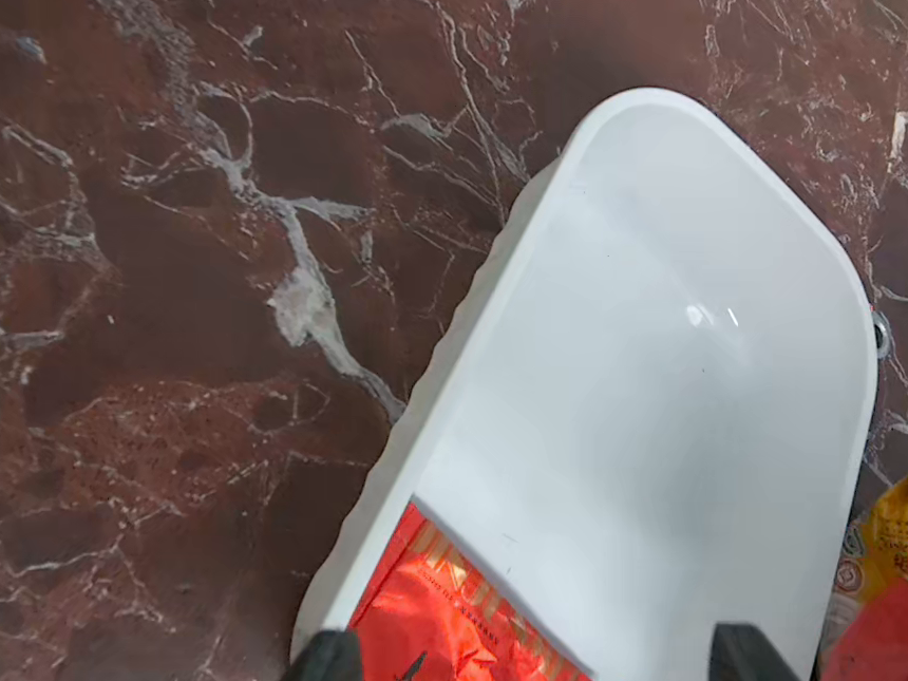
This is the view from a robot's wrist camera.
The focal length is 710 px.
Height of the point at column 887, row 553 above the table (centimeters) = 3.6
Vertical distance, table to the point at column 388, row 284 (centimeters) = 0.0
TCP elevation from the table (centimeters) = 15.9
